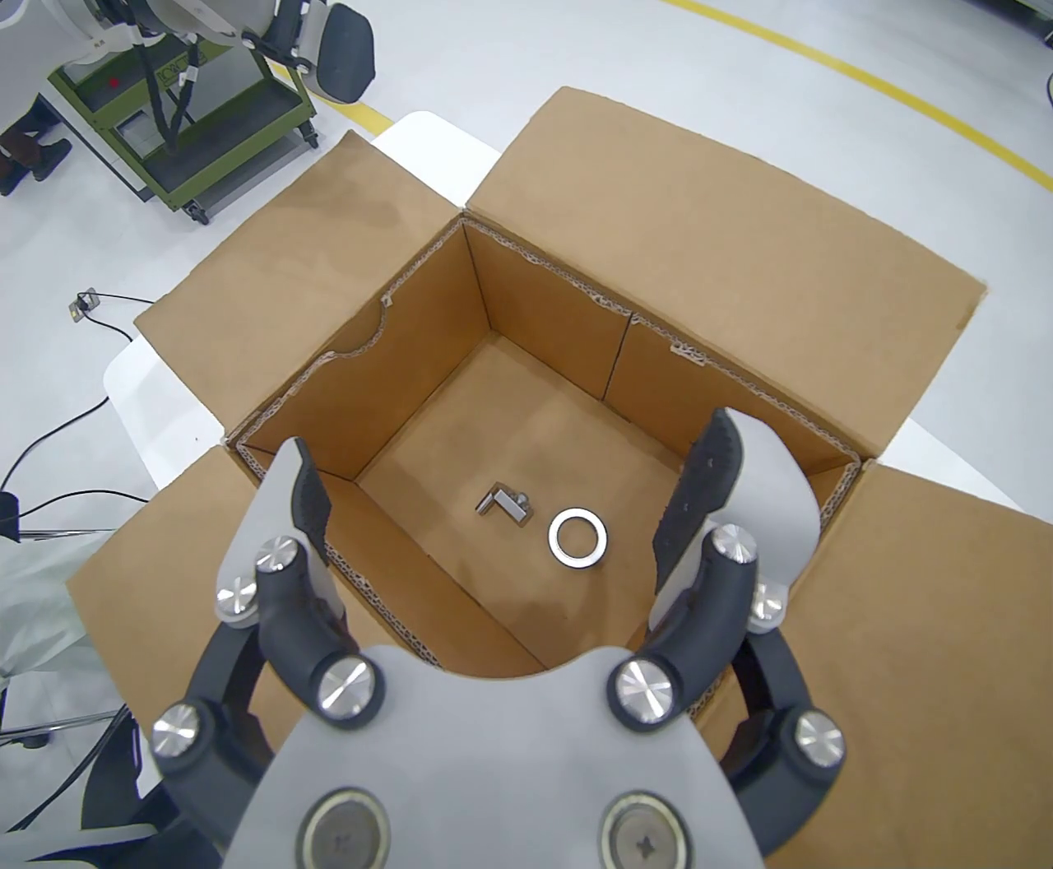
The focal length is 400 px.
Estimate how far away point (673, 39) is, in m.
1.542
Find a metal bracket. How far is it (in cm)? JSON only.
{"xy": [513, 502], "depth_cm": 35.3}
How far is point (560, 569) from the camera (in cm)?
34.9
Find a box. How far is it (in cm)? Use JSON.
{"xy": [549, 339], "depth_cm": 35.8}
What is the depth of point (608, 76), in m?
1.497
